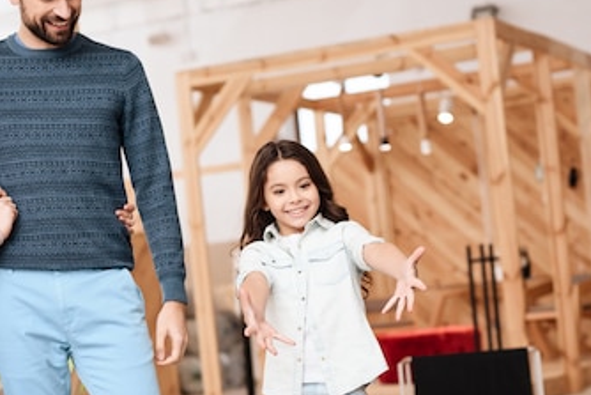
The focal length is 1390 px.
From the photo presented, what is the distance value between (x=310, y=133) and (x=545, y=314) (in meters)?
4.04

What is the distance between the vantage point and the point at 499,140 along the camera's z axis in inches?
348

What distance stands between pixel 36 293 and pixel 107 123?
0.42 m

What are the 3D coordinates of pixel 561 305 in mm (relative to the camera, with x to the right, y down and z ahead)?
(1916, 776, 9972)

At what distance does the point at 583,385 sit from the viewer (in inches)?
386

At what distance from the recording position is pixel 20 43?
3.16 m

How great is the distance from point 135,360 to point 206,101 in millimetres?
7034

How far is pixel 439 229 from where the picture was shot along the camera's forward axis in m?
12.4

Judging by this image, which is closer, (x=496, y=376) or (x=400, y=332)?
(x=496, y=376)

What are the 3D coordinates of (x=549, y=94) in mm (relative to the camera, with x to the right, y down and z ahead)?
(1821, -735, 9991)

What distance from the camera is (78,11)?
10.5 feet

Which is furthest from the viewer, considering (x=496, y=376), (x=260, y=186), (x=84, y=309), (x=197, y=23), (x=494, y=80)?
(x=197, y=23)

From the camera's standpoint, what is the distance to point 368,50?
911cm

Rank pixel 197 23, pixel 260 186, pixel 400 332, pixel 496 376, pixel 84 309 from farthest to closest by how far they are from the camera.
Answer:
pixel 197 23, pixel 400 332, pixel 496 376, pixel 260 186, pixel 84 309

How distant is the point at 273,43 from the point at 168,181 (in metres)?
10.5

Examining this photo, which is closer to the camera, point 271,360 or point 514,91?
point 271,360

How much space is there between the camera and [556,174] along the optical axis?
989 centimetres

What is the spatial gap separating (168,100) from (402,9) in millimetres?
2742

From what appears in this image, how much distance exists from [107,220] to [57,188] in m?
0.13

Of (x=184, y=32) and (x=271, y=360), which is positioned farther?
(x=184, y=32)

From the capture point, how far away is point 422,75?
12.9m

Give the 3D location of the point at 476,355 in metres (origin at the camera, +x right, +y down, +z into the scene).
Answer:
(0.69, 0.60, 5.30)

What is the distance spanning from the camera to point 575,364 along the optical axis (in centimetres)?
972
